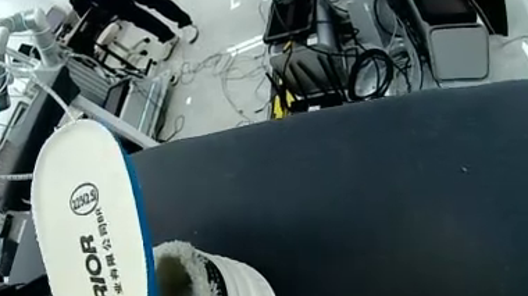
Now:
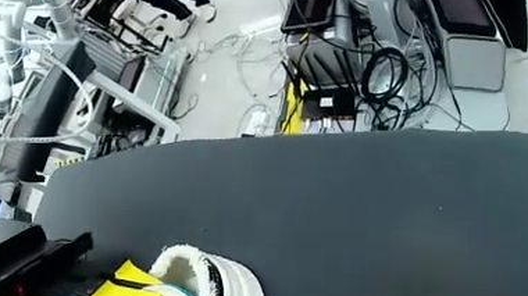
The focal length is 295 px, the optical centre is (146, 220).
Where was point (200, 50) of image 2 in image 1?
[184, 72]
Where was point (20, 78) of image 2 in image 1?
[5, 105]
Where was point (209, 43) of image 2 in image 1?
[192, 64]
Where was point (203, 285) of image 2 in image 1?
[201, 288]
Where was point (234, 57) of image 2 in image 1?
[218, 76]
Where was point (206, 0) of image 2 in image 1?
[188, 21]
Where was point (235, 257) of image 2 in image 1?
[232, 256]
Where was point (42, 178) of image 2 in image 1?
[28, 206]
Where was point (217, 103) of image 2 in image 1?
[203, 123]
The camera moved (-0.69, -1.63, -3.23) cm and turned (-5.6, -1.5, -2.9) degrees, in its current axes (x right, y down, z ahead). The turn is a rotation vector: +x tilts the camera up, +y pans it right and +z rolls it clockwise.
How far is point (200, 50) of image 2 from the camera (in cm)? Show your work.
Same point in image 1: (184, 72)
Lens distortion: too large to triangulate
Depth by eye ≈ 174.1 cm
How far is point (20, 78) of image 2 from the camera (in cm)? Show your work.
Same point in image 1: (5, 105)
Lens distortion: too large to triangulate
Depth by eye ≈ 130.1 cm
